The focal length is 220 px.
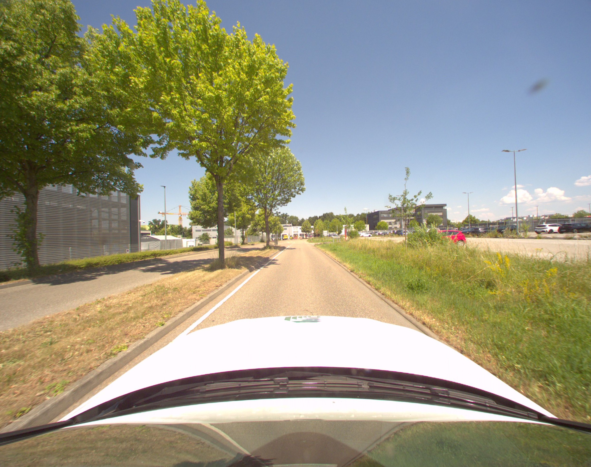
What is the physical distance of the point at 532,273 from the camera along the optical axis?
16.2ft

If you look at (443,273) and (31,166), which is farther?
(31,166)

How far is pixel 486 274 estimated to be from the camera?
4.94m

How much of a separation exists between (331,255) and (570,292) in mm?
11888

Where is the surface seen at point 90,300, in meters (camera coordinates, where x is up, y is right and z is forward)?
(-1.63, -5.02, 5.32)

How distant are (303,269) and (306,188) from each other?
48.1 ft

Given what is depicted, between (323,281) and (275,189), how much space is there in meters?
14.9

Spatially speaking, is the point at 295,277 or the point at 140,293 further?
the point at 295,277

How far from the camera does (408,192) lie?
1250cm

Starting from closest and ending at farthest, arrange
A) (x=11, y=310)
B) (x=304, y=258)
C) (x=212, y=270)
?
(x=11, y=310), (x=212, y=270), (x=304, y=258)

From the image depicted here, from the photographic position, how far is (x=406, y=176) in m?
12.5

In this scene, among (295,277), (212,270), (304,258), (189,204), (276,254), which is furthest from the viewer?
(189,204)

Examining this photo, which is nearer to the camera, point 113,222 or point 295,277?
point 295,277

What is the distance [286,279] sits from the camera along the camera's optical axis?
7.45 metres

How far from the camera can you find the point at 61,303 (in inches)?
202

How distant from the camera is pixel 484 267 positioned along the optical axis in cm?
519

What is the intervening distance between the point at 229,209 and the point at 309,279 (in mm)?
20772

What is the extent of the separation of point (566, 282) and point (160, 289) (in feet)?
28.5

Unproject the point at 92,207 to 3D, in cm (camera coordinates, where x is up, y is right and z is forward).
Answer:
(249, -2106, 2249)

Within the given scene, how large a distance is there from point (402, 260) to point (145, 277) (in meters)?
10.1

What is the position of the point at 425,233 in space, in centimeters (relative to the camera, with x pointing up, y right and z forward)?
(-10, 846, 1492)

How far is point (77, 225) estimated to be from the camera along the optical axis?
20.9 m

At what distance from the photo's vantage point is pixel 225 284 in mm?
6461
